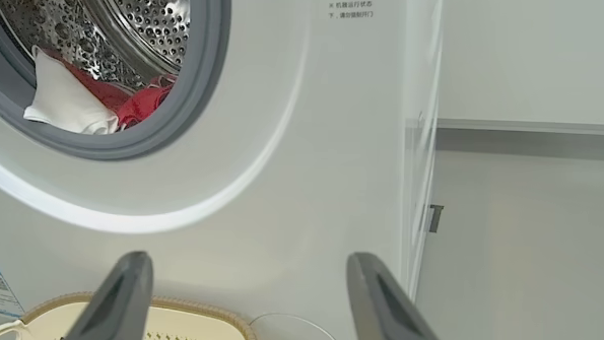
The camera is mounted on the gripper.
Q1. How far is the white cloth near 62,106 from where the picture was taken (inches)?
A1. 17.1 in.

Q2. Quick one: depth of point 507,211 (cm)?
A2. 73.8 cm.

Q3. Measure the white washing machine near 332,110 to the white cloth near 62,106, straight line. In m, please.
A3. 0.259 m.

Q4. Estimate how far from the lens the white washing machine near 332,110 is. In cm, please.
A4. 32.2 cm.

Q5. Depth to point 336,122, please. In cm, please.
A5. 32.5 cm.

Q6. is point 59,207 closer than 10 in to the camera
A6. No.

